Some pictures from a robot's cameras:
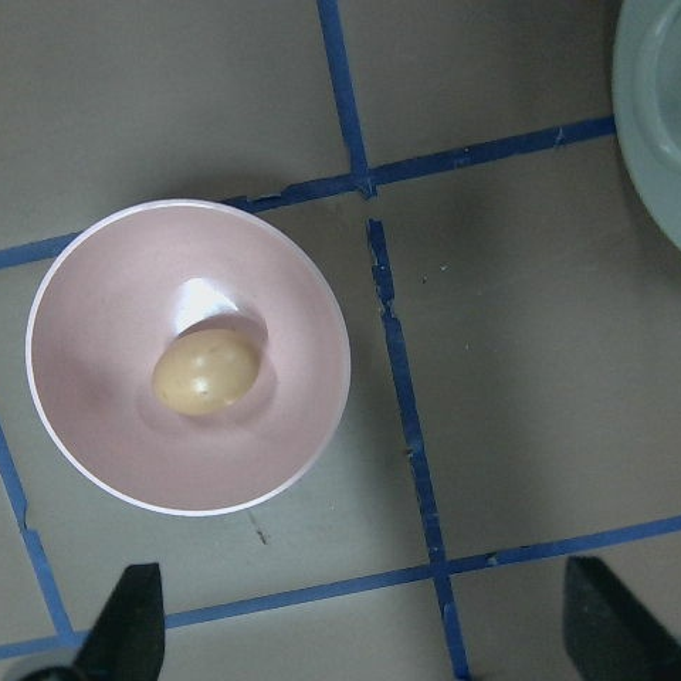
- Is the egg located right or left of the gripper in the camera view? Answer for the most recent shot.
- left
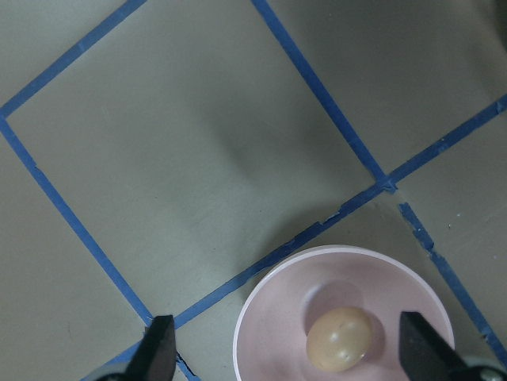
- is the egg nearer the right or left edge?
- right
